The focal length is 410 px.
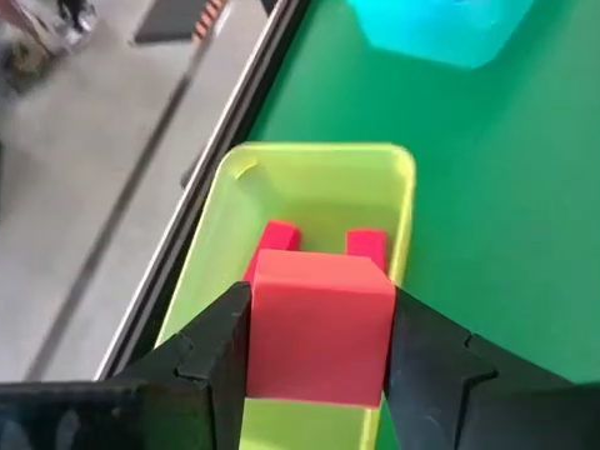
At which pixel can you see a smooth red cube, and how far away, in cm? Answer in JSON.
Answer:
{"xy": [318, 328], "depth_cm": 8.6}

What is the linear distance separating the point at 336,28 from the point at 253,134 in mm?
130

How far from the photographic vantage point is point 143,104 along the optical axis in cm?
183.5

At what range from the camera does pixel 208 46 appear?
1835 mm

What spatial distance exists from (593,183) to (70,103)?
2.371m

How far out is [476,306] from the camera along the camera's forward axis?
24.5 cm

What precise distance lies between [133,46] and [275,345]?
236.0 cm

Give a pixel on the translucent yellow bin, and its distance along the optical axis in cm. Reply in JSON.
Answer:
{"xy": [403, 169], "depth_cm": 23.4}

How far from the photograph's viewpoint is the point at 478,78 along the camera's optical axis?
0.309 meters

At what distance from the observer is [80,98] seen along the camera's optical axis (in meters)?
2.049

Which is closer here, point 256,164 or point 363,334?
point 363,334

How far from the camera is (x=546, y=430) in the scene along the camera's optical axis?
0.152 ft

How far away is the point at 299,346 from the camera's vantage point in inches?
3.40

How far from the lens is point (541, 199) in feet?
0.846

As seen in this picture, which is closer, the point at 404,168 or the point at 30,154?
the point at 404,168

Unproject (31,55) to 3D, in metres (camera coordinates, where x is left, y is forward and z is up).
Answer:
(1.608, 2.316, 1.017)

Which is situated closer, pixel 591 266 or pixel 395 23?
pixel 591 266

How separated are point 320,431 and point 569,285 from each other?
16.5cm

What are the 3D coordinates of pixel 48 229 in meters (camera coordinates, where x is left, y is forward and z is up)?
(1.121, 1.723, -0.019)
